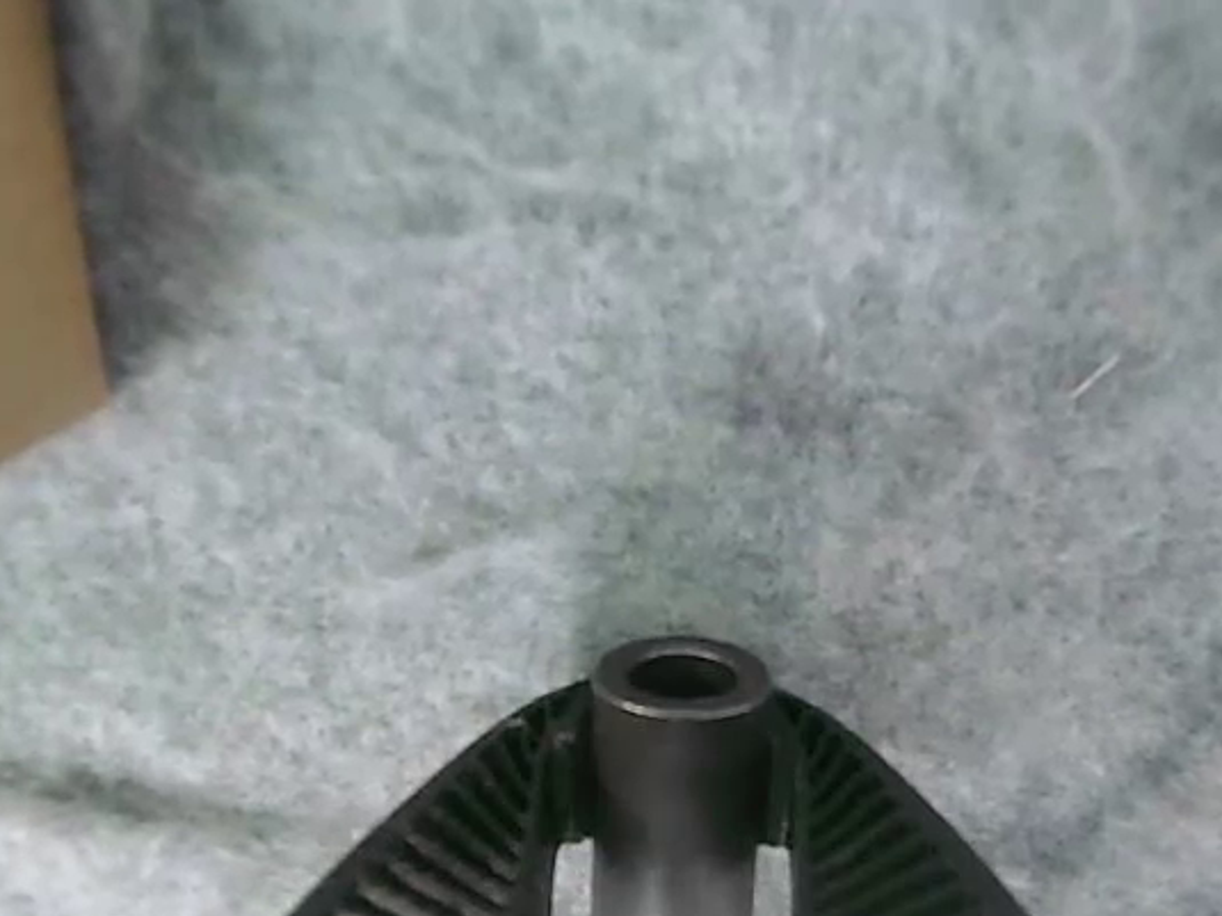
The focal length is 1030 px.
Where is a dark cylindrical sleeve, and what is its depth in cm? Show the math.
Location: (679, 834)
Edges: (594, 813), (768, 822)
Size in pixels = sqrt((768 - 594)^2 + (822 - 813)^2) = 174 px
True size ≈ 1.9 cm
Depth = focal length * true size / size in pixels = 1030 * 1.9 / 174 = 11.2 cm
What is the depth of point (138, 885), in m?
0.134
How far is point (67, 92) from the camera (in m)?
0.101
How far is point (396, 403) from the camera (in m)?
0.111
